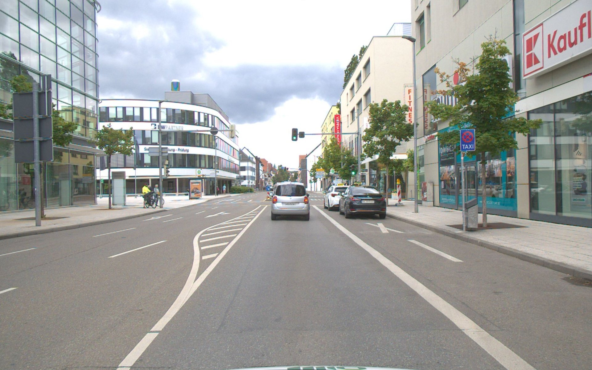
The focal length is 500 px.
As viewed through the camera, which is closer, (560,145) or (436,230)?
(436,230)

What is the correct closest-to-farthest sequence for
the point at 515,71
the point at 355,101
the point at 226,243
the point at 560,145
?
1. the point at 226,243
2. the point at 560,145
3. the point at 515,71
4. the point at 355,101

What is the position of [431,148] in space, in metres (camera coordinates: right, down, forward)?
(7.87, -1.90, 29.92)

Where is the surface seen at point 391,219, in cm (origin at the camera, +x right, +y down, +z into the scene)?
(402, 157, 2218)

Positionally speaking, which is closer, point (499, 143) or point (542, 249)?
point (542, 249)

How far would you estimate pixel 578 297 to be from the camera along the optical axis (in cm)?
672

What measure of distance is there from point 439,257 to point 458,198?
15.8 metres

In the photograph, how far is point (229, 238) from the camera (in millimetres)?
13365

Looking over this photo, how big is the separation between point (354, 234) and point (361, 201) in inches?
271

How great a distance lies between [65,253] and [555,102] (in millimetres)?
14855

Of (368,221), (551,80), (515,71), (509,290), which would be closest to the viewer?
(509,290)

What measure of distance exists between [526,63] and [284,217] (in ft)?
36.8

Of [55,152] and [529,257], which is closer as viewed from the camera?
[529,257]

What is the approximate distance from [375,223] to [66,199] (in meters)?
26.6

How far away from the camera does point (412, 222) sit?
763 inches

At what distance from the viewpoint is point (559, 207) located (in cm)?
1590

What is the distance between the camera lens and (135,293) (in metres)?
6.72

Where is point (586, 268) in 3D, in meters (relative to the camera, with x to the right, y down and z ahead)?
(4.78, 1.38, 8.34)

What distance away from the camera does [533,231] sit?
45.3 feet

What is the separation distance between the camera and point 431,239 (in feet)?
45.9

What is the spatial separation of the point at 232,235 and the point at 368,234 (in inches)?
163

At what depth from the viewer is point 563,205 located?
17449 millimetres

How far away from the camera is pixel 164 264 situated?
9267 mm
